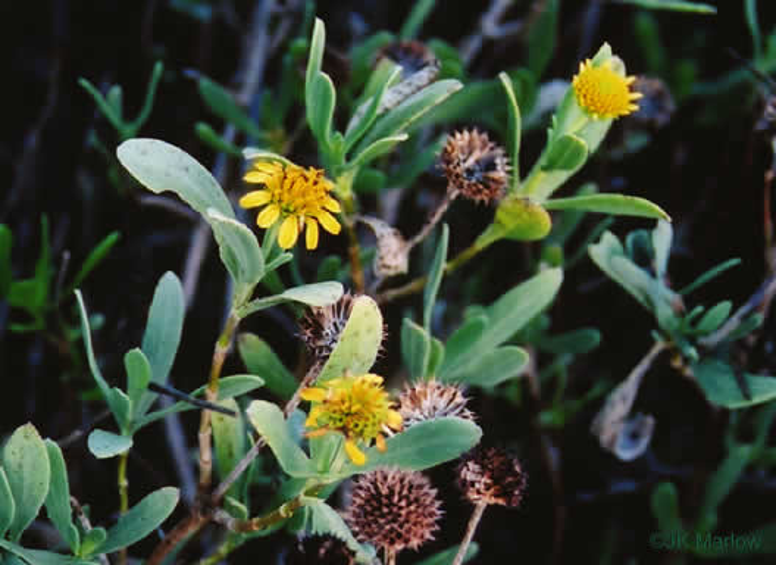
### the yellow flower head at [351, 412] broader than 0.01 m
Yes or no?
yes

### Width of the oval leaf at [162, 333] greater than 0.02 m? Yes or no?
no

### open gripper how much for the gray-green leaf at [422, 446]? [m]
0.011

### Tell me the distance between the camera and the yellow flower head at [351, 412]. [m]
0.319

### Estimate the distance between the camera and the plant stem at [213, 398]. [m]
0.353

### How far into the scene is the oval leaf at [162, 333], counting from the camera? [m]
0.362

